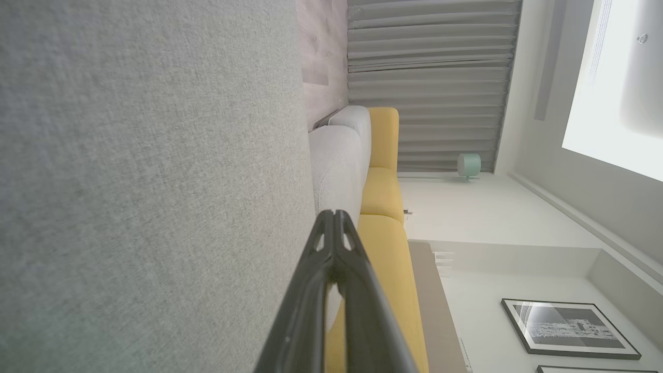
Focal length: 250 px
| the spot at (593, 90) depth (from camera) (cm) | 219 |
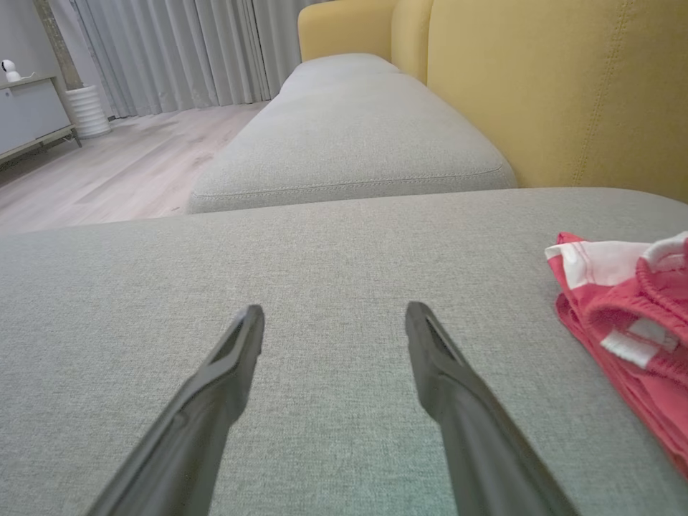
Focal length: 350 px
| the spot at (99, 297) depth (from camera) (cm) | 26 |
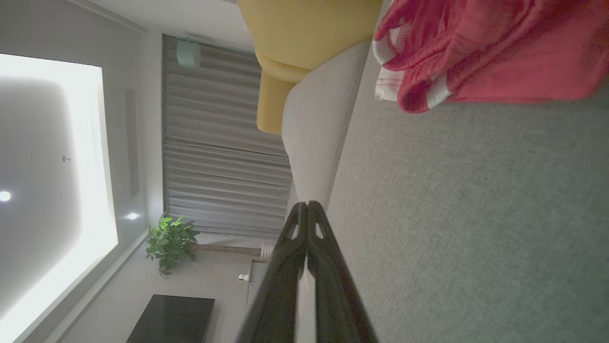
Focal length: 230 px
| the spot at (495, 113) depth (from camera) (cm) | 13 |
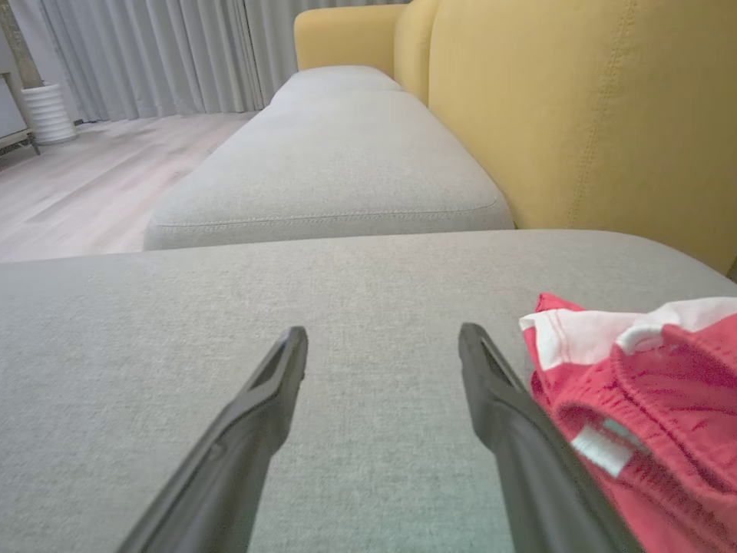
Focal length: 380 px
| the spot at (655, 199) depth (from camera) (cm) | 47 |
